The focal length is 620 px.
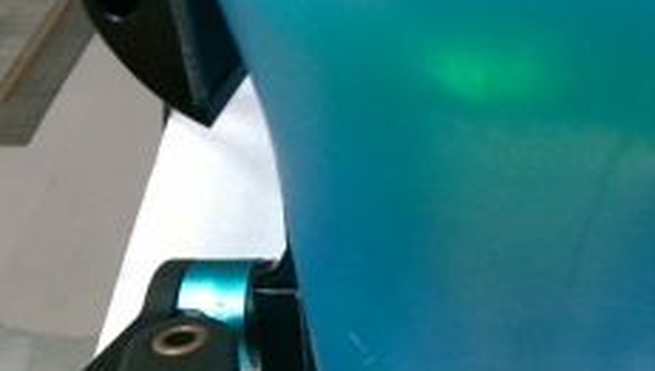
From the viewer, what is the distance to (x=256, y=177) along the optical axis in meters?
0.318

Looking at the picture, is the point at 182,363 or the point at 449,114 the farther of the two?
the point at 182,363

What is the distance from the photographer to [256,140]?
1.102 ft

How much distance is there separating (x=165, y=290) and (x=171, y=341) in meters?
0.014

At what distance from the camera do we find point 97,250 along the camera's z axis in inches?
53.30

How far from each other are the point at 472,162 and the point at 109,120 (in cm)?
169.0

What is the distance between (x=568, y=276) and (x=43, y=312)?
135.6cm

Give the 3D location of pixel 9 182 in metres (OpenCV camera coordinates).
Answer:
(-0.714, -0.006, 1.524)

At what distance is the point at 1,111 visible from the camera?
1.703 meters

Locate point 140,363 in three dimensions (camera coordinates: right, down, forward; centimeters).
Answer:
(-2.0, 1.9, 7.0)

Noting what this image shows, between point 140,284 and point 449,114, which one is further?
point 140,284

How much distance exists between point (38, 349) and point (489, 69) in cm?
42.4

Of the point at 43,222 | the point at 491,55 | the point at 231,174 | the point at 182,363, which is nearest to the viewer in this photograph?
the point at 491,55

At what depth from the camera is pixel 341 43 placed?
0.046 meters

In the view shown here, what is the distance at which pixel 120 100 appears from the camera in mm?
1687

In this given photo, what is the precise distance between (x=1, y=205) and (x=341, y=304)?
158.0 cm

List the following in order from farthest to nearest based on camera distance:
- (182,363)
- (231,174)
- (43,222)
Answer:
1. (43,222)
2. (231,174)
3. (182,363)

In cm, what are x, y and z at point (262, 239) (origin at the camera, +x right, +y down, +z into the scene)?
(-2.9, 2.5, 29.1)

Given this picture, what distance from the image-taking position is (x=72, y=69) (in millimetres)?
1803

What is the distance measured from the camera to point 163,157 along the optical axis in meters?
0.336

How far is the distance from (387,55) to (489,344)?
1.21 inches

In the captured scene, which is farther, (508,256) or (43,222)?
(43,222)

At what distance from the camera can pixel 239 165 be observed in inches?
12.80
